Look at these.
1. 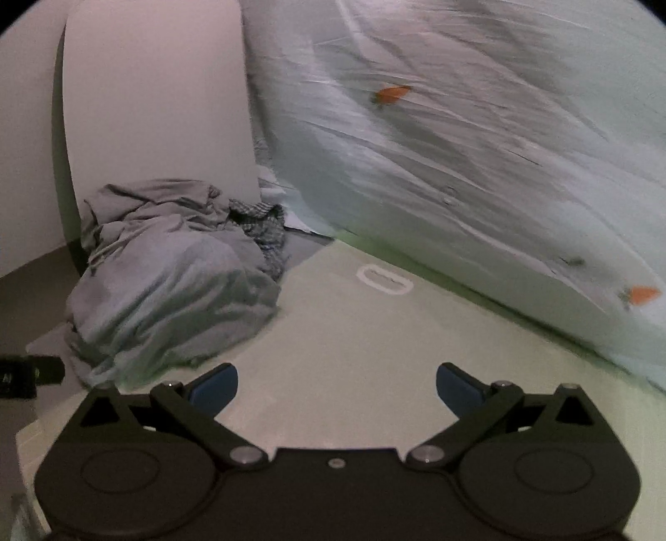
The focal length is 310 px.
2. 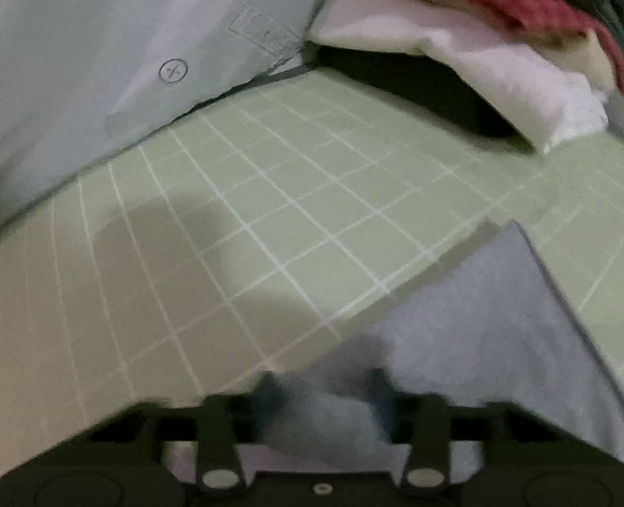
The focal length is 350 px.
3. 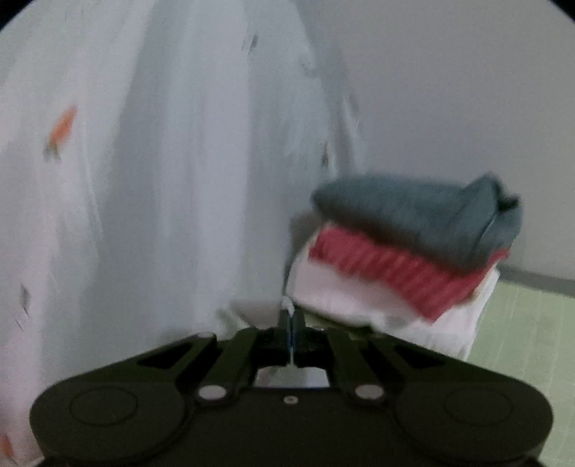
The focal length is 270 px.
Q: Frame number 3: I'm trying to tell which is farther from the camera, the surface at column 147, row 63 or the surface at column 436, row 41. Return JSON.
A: {"value": "surface at column 436, row 41"}
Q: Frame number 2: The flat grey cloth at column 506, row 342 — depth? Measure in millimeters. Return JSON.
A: {"value_mm": 154}
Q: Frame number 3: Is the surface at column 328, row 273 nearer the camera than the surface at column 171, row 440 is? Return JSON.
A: {"value": false}
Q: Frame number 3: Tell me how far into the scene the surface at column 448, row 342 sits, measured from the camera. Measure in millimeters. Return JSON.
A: {"value_mm": 246}
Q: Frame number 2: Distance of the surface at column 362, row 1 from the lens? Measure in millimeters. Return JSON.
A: {"value_mm": 307}
